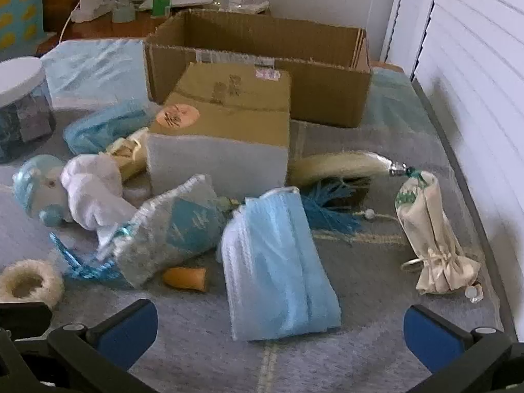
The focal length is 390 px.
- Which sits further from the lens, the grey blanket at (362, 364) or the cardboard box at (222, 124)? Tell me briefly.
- The cardboard box, it's more distant.
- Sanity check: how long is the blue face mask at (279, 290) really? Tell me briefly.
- About 9 centimetres, I think.
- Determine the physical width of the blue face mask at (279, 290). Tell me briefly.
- My estimate is 5 centimetres.
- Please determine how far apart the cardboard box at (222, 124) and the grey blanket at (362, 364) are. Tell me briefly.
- Approximately 17 centimetres.
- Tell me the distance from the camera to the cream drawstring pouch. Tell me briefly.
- Somewhere near 22 centimetres.
